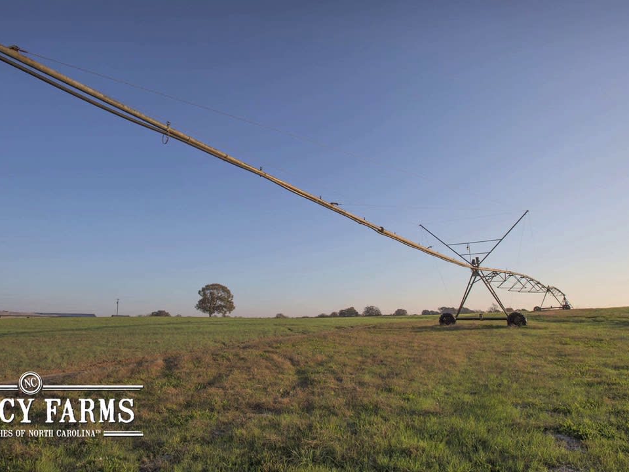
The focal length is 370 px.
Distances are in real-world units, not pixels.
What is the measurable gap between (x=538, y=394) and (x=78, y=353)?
26.2 m

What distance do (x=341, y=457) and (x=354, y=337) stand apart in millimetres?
23000

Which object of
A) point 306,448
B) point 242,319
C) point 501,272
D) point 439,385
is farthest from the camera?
point 242,319

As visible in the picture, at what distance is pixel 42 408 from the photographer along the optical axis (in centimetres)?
1088

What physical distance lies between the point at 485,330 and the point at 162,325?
4143 centimetres

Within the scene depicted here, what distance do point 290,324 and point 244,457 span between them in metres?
47.5

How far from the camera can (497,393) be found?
38.5 feet

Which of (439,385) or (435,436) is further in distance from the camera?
(439,385)

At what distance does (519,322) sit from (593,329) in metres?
5.47

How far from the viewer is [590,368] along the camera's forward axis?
1526 centimetres

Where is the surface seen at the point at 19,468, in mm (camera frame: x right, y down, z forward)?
(-5607, 4425, 6783)

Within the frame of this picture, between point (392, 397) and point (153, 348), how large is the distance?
22.1 m

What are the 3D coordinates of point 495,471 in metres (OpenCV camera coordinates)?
(3.12, 4.08, 6.48)

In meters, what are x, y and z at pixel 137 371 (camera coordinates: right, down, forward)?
(-8.20, 6.26, 16.66)

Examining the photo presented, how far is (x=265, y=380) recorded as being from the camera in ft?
48.5

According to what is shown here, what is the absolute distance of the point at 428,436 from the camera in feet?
26.3

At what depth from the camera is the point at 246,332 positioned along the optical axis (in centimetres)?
4027

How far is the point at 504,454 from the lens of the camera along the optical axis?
703 centimetres

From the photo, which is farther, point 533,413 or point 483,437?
point 533,413

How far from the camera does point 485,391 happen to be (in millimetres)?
12120

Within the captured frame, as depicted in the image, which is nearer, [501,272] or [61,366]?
[61,366]

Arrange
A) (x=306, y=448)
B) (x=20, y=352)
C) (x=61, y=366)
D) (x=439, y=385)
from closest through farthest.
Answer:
1. (x=306, y=448)
2. (x=439, y=385)
3. (x=61, y=366)
4. (x=20, y=352)

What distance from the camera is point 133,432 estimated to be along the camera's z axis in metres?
8.89
